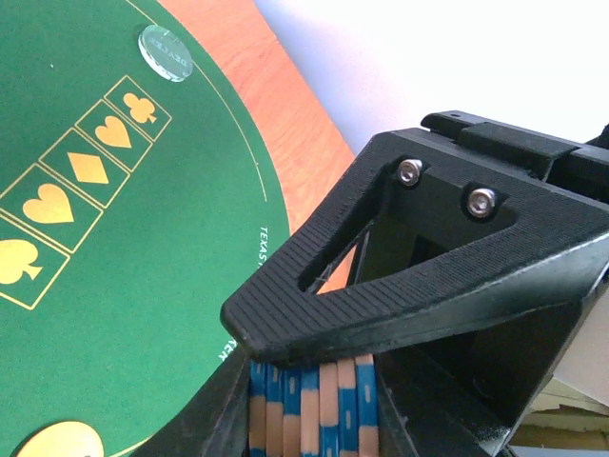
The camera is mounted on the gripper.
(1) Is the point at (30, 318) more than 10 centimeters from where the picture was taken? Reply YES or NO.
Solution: YES
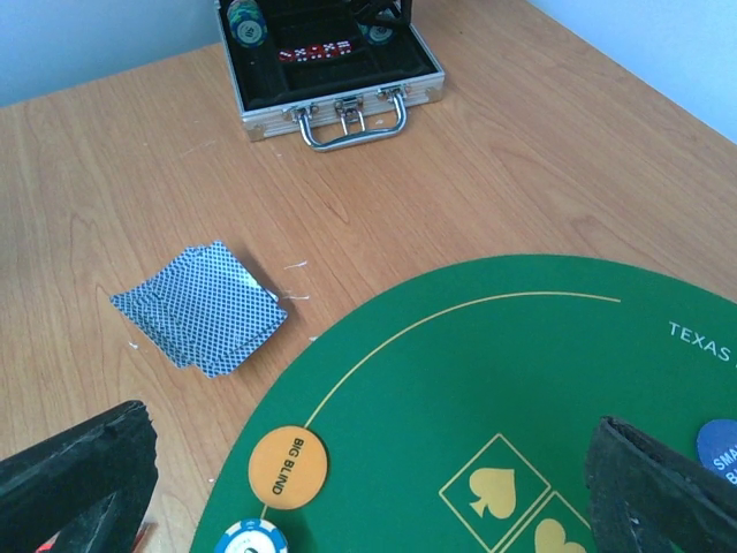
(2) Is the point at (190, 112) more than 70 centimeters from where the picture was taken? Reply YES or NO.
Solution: NO
